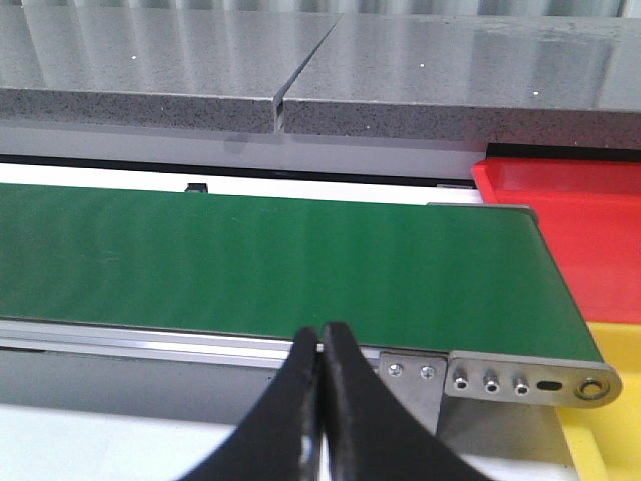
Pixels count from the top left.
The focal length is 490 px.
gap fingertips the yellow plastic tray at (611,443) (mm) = 248
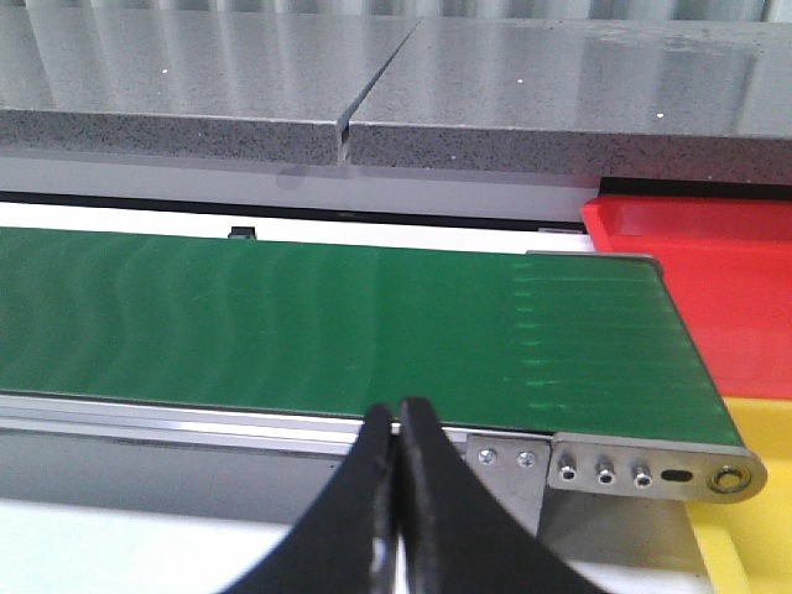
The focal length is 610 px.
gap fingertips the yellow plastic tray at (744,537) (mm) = 251
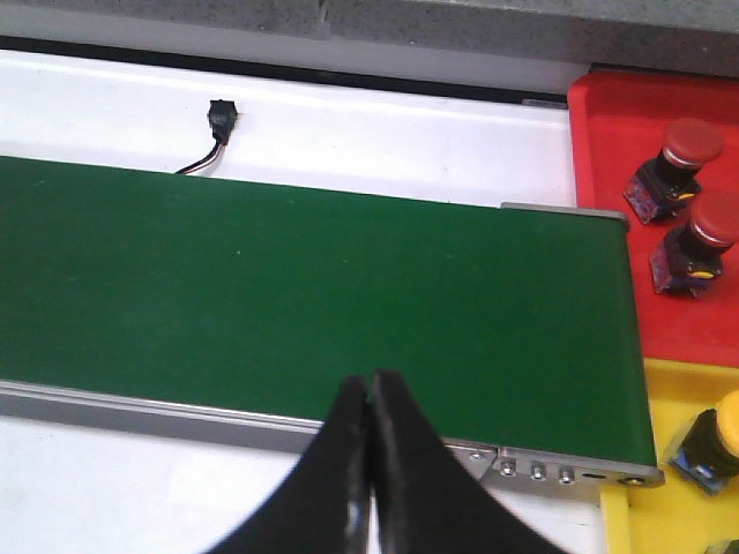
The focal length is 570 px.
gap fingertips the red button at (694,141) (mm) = 350
